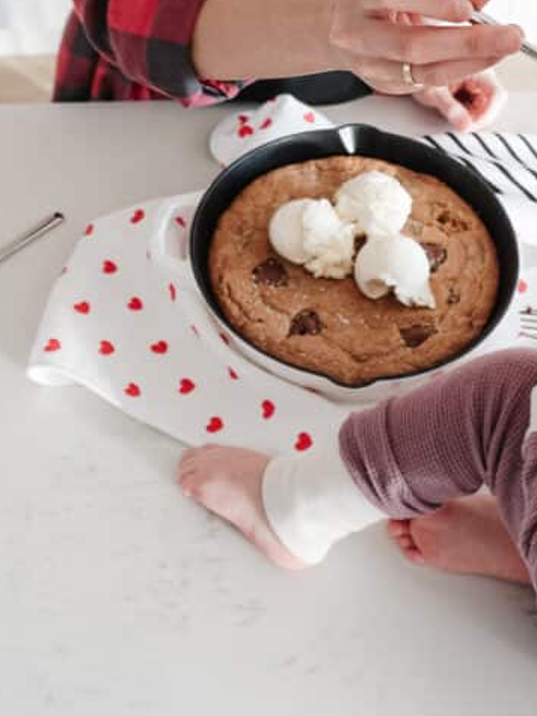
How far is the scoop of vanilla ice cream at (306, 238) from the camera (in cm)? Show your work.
Edges: (268, 237), (355, 237)
Physical span ~ 6.8 cm
Span in pixels = 355 - 268 = 87 px
Focal length ~ 980 px
Depth = focal length * physical span / span in pixels = 980 * 6.8 / 87 = 76.6 cm
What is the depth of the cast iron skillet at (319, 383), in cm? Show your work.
Edges: (189, 261), (520, 261)
Physical span ~ 27.4 cm
Span in pixels = 520 - 189 = 331 px
Depth = focal length * physical span / span in pixels = 980 * 27.4 / 331 = 81.1 cm
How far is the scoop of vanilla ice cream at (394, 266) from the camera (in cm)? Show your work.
Edges: (352, 272), (430, 272)
Physical span ~ 5.9 cm
Span in pixels = 430 - 352 = 78 px
Depth = focal length * physical span / span in pixels = 980 * 5.9 / 78 = 74.1 cm
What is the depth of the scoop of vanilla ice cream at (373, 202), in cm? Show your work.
Edges: (333, 202), (412, 202)
Physical span ~ 6.2 cm
Span in pixels = 412 - 333 = 79 px
Depth = focal length * physical span / span in pixels = 980 * 6.2 / 79 = 76.9 cm
